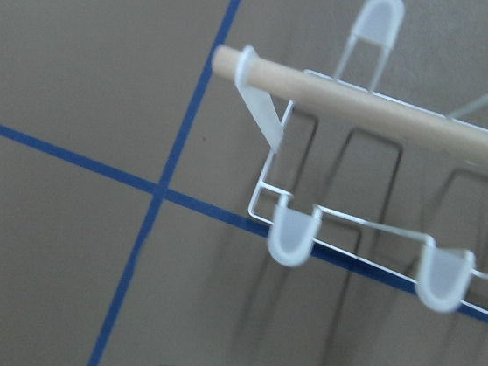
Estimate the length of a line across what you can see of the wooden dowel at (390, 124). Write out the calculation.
Actual size: about 1.5 cm
Edges: (387, 136), (397, 102)
Size in pixels = sqrt((397 - 387)^2 + (136 - 102)^2) = 35 px
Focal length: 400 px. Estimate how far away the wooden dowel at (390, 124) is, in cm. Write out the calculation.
Distance from the camera = focal length * actual size / size in pixels = 400 * 1.5 / 35 = 17.1 cm
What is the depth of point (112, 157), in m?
0.377
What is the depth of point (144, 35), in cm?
39.8
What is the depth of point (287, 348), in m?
0.319
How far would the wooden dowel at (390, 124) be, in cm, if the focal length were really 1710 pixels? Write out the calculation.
Distance from the camera = focal length * actual size / size in pixels = 1710 * 1.5 / 35 = 73.3 cm
